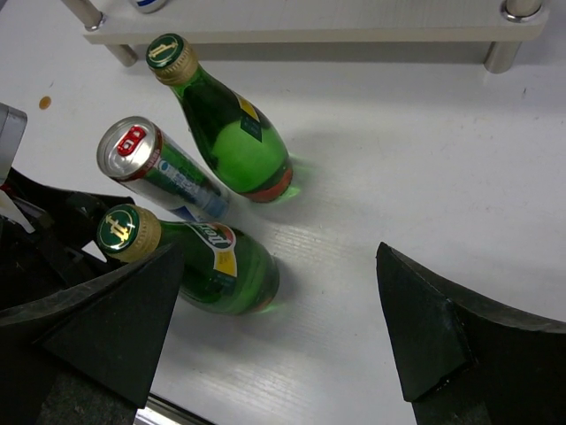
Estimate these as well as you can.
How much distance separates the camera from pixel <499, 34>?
29.0 cm
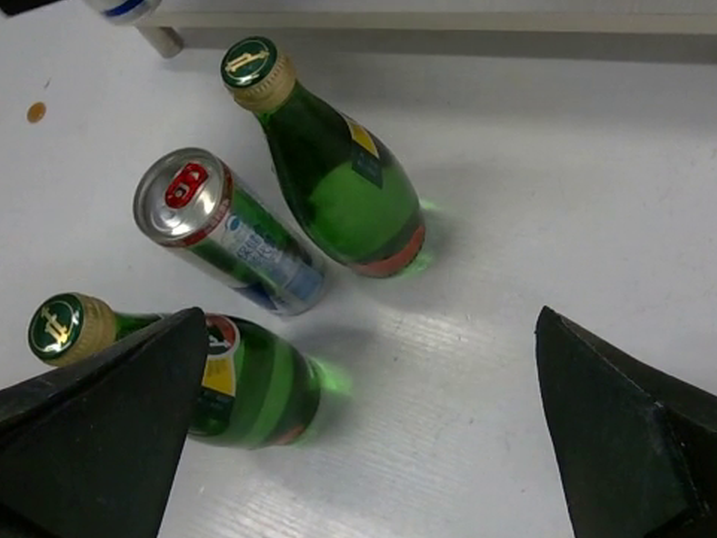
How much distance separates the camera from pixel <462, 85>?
41.5 cm
